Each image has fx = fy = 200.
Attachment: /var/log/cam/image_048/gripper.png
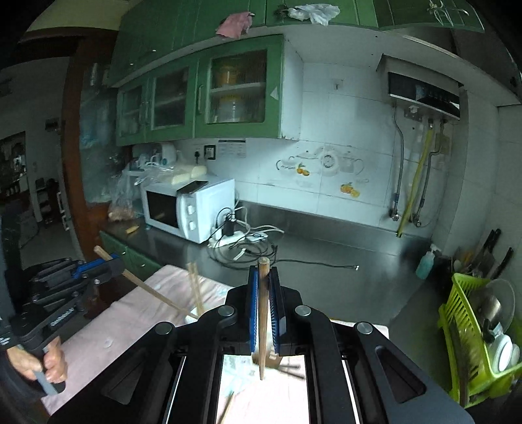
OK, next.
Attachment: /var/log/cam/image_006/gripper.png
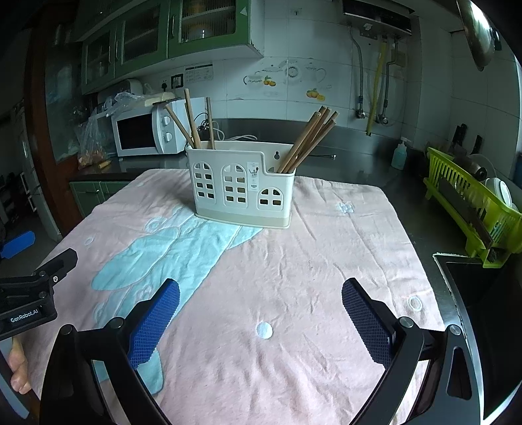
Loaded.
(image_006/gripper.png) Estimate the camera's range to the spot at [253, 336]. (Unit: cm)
20.4
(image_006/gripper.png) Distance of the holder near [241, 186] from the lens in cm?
34.4
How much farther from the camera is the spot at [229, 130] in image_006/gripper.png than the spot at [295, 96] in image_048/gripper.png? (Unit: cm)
37.3
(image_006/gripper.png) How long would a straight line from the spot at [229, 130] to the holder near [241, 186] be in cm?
85.4
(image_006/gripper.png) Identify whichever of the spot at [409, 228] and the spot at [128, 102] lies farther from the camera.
spot at [128, 102]
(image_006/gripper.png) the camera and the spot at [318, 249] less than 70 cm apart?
Yes.
